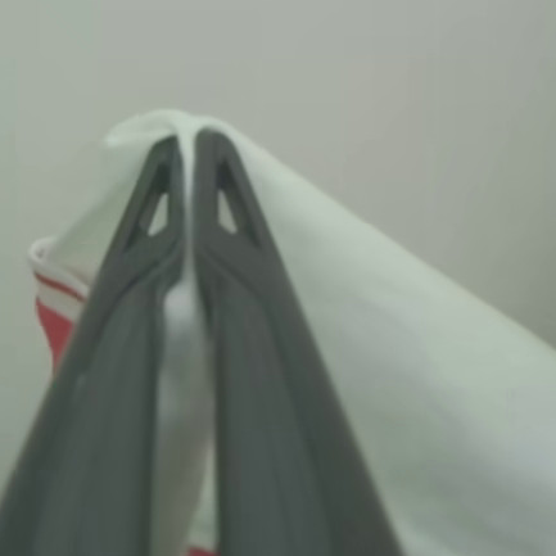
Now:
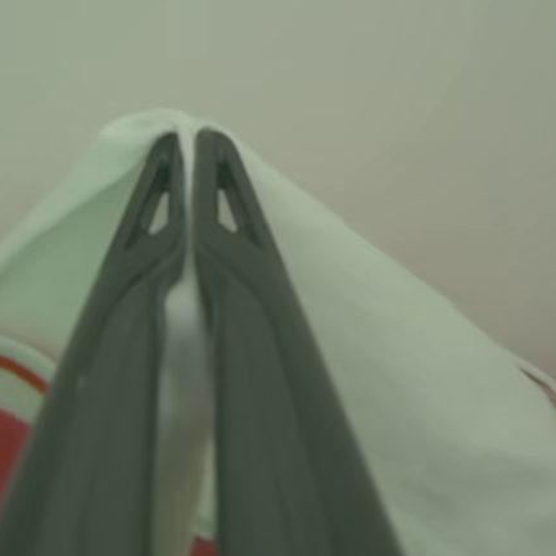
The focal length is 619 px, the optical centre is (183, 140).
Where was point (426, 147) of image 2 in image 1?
[194, 35]
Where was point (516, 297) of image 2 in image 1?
[267, 125]
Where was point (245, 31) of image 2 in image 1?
out of view
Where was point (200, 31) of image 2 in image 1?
out of view
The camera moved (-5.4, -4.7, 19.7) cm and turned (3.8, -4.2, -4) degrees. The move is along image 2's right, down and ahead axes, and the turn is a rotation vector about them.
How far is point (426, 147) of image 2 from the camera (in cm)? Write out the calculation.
Same point in image 1: (194, 35)
Lens distortion: small
With the camera's turn undone = (194, 35) rotated by (-3.8, 4.2, 4) degrees = (245, 79)
Disparity in x = 245 − 426 = -181 px
Pixels from centre = 245 − 183 = 62 px
Depth = (focal length × move right − pixels from centre × move ahead) / disparity = (619 × (-5.4) − 62 × 19.7) / (-181) = (-3342.6 − 1221.4) / (-181) = -4564 / (-181) = 25.2 cm
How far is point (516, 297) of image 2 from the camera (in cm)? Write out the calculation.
Same point in image 1: (267, 125)
Lens distortion: small
With the camera's turn undone = (267, 125) rotated by (-3.8, 4.2, 4) degrees = (313, 174)
Disparity in x = 313 − 516 = -203 px
Pixels from centre = 313 − 183 = 130 px
Depth = (focal length × move right − pixels from centre × move ahead) / disparity = (619 × (-5.4) − 130 × 19.7) / (-203) = (-3342.6 − 2561) / (-203) = -5903.6 / (-203) = 29.1 cm
